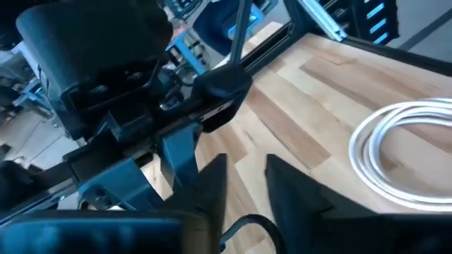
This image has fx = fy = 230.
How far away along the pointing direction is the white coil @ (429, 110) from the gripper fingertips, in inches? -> 6.8in.
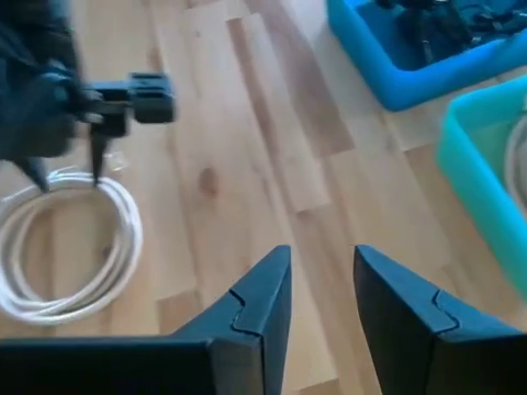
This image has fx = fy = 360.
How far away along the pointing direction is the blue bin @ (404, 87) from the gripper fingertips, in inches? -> 10.3in.
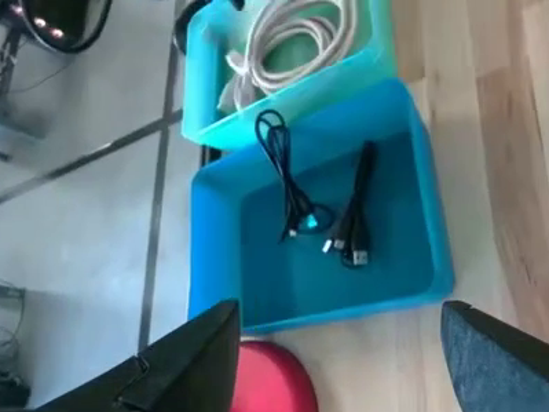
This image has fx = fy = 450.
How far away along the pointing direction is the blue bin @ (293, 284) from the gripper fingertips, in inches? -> 12.8in.
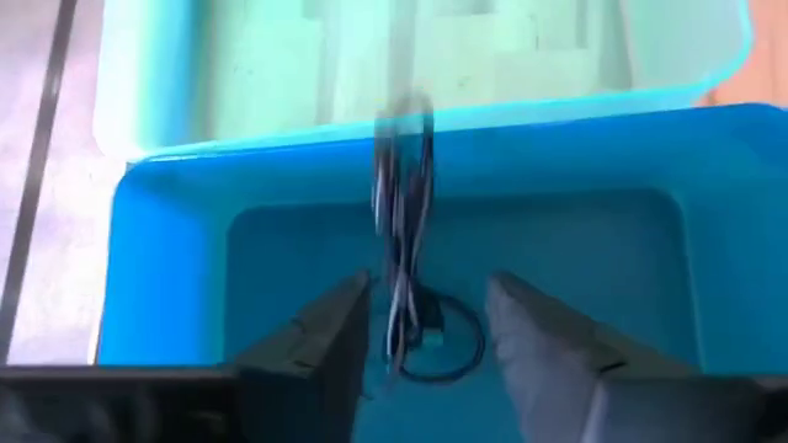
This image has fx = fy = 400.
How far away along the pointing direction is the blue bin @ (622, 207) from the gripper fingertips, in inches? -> 3.3in.
